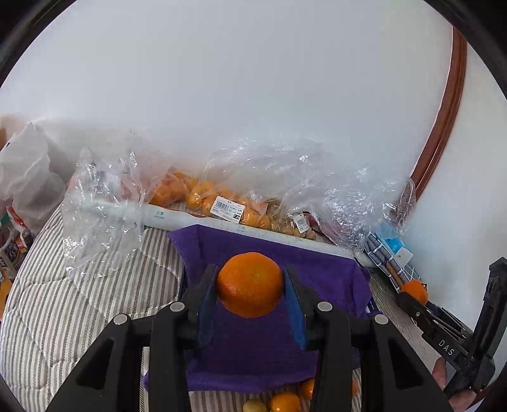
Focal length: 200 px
| Distance (the large orange near (250, 280), the purple towel near (250, 355)) | 147 mm. |
| the large orange near (250, 280) width (real) | 37 mm. |
| which farther the purple towel vs the large orange near (250, 280) | The purple towel. |
